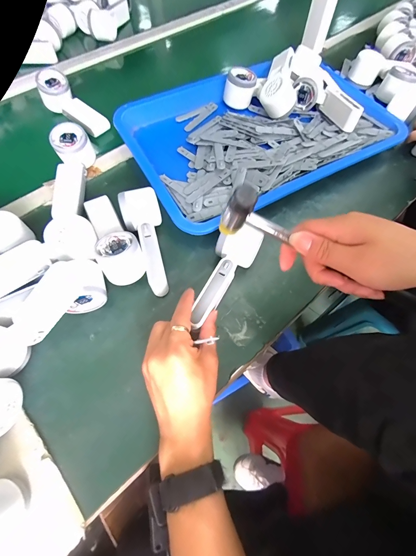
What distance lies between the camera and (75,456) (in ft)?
0.946

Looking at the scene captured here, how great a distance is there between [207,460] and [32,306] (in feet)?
0.879

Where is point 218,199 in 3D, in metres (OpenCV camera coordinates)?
(0.017, -0.130, 0.431)

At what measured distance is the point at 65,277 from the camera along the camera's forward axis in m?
0.335

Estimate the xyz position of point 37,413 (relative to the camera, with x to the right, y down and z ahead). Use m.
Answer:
(-0.200, 0.158, 0.305)

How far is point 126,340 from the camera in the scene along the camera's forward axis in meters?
0.347

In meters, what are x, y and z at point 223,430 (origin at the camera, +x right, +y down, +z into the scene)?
(0.059, 0.563, 0.959)

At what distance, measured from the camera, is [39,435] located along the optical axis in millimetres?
296

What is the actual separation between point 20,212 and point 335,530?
71.1 cm

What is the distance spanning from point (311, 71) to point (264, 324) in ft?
1.825

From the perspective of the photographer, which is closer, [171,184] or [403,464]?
[403,464]

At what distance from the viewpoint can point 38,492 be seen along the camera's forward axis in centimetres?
26.7

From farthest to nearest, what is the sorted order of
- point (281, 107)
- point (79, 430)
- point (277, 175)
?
1. point (281, 107)
2. point (277, 175)
3. point (79, 430)

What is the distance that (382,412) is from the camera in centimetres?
19.8

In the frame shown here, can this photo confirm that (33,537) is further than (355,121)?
No

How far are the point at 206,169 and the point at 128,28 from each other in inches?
27.43

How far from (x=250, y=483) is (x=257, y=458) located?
7.7cm

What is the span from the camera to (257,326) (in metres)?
0.352

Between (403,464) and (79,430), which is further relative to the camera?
(79,430)

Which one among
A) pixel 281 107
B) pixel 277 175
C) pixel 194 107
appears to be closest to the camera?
pixel 277 175

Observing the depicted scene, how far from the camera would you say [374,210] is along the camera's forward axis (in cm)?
46.3

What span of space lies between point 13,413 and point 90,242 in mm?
215

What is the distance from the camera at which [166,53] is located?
128.2cm
